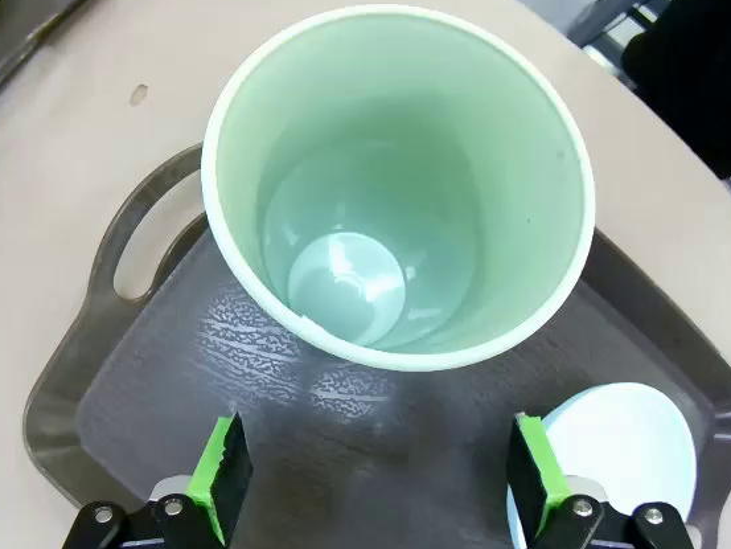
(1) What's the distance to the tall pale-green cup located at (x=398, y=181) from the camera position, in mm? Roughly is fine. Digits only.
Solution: 182
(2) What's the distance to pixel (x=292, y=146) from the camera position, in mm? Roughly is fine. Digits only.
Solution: 150
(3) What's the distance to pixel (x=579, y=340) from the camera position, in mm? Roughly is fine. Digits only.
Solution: 268
